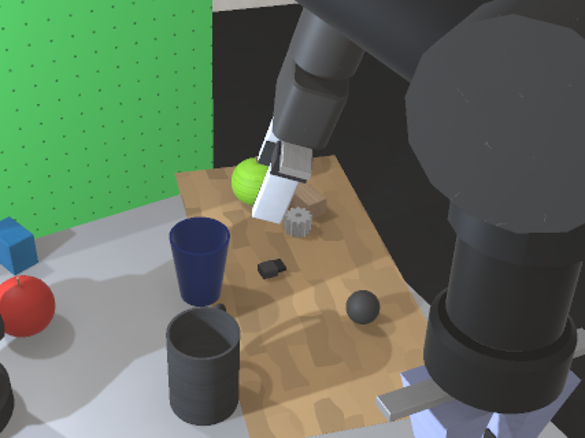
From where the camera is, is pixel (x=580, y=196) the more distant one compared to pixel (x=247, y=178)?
no
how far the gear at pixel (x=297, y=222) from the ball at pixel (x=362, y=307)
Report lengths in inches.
The gear at pixel (x=297, y=222) and the ball at pixel (x=362, y=307) are 7.1 in apart.
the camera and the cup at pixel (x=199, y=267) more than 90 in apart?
no
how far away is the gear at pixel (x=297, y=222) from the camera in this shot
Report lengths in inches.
Relative to the camera, the gear at pixel (x=297, y=222) sits at a depth of 43.1 in.
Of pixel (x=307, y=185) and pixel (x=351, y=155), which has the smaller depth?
Comparing how far pixel (x=307, y=185) and pixel (x=351, y=155) are from the camera, the nearer is pixel (x=307, y=185).
